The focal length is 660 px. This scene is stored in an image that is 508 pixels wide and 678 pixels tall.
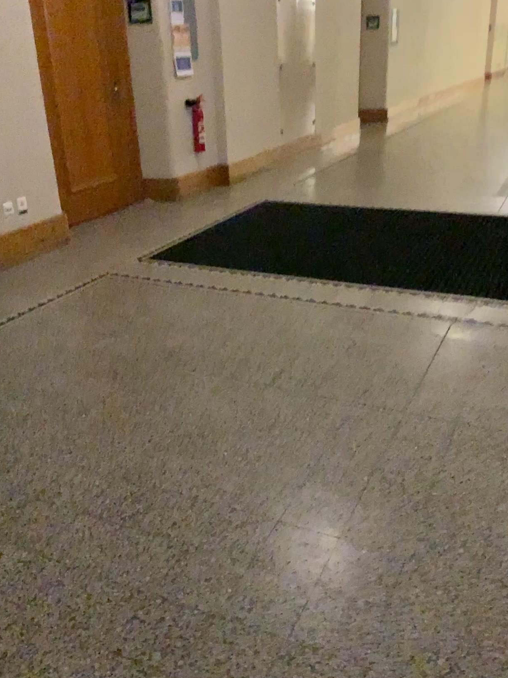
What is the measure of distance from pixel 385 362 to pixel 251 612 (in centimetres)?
155

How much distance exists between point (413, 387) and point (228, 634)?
1444mm

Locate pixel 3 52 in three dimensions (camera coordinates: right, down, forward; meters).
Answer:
(-1.61, -1.84, 4.30)

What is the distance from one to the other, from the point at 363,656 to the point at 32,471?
1.30m

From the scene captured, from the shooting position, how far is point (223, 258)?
14.6ft

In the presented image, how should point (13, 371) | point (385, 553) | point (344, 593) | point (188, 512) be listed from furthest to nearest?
point (13, 371) > point (188, 512) > point (385, 553) > point (344, 593)

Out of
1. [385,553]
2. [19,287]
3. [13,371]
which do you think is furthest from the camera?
[19,287]

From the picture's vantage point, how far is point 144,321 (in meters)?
3.54

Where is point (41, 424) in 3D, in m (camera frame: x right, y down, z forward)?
(-0.83, 0.33, 2.60)

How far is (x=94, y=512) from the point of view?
2100mm

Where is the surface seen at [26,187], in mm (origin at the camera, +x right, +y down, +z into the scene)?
(-1585, -1057, 4641)

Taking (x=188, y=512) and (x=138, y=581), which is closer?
(x=138, y=581)

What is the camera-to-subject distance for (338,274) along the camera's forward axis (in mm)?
4119

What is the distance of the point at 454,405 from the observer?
262cm

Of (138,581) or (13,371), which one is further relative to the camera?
(13,371)

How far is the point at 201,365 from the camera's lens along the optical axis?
9.96 feet

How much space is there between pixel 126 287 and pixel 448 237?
7.58 feet

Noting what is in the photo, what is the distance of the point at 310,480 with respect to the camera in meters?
2.21

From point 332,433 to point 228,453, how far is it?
39cm

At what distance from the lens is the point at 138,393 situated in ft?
9.22

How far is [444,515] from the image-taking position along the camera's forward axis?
202cm

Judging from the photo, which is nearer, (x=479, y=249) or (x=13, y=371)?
(x=13, y=371)

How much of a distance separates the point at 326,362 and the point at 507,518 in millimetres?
1198
